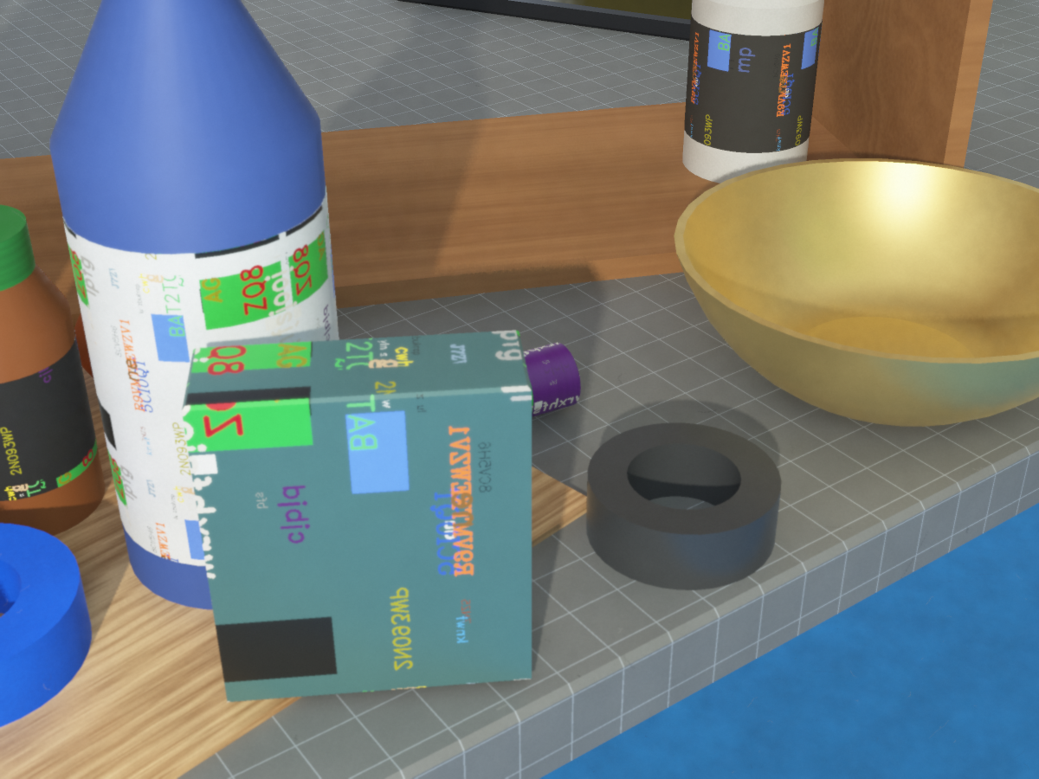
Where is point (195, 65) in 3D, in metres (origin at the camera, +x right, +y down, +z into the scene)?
(-0.071, -0.071, 0.306)

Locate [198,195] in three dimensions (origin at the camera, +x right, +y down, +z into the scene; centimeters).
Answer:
(-7.1, -4.3, 30.9)

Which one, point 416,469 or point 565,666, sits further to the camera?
point 565,666

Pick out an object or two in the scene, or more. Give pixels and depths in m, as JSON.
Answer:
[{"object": "bowl", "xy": [874, 285], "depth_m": 0.511}, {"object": "box", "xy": [364, 511], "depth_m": 0.315}]

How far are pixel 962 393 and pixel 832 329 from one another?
96mm

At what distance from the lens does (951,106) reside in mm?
529

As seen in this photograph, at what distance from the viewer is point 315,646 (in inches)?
13.15

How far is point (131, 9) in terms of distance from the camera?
304mm

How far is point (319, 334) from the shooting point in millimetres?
349

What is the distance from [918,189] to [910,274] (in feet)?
0.104

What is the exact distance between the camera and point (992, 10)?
2.712ft

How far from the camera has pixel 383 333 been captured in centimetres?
50.1

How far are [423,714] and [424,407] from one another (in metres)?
0.085

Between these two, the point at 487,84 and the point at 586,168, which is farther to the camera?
the point at 487,84

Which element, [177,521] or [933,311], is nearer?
[177,521]

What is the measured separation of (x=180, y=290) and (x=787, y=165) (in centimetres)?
26.6

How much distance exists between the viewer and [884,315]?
1.648 ft

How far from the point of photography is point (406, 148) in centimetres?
62.6
